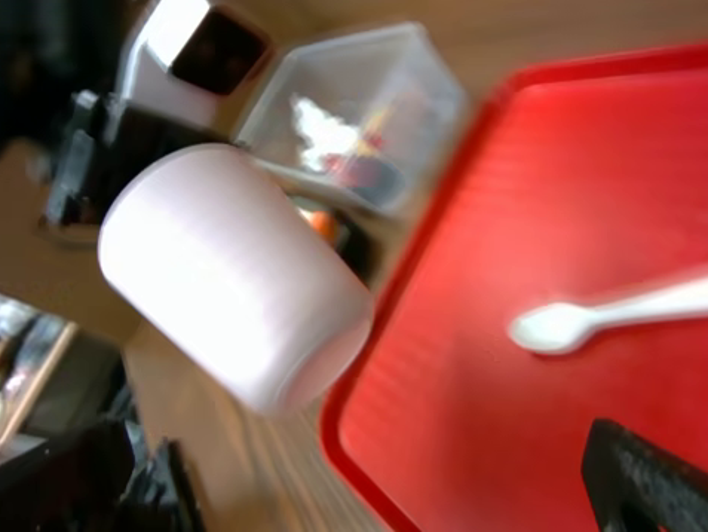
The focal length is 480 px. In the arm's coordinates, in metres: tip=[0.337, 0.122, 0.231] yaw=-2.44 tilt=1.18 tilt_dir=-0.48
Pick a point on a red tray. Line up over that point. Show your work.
Red tray: at (643, 168)
Going straight down, the gripper lands: below the image
Gap right in the image ≈ 0.055 m
Gap up in the image ≈ 0.223 m
Image right, in the arm's axes = (cos(yaw), sin(yaw)) = (cos(-2.44), sin(-2.44)) = (-0.764, -0.645)
Image up, in the arm's axes = (-sin(yaw), cos(yaw)) = (0.645, -0.764)
Move = gap right × image right + gap up × image up = 0.055 × (-0.764, -0.645) + 0.223 × (0.645, -0.764) = (0.102, -0.206) m
Goal = tip + move = (0.337, 0.122) + (0.102, -0.206) = (0.439, -0.084) m
Length of the move = √(0.102² + (-0.206)²) = 0.230 m
Lined up to begin with (within 0.02 m)? 0.230 ≥ 0.02, so no
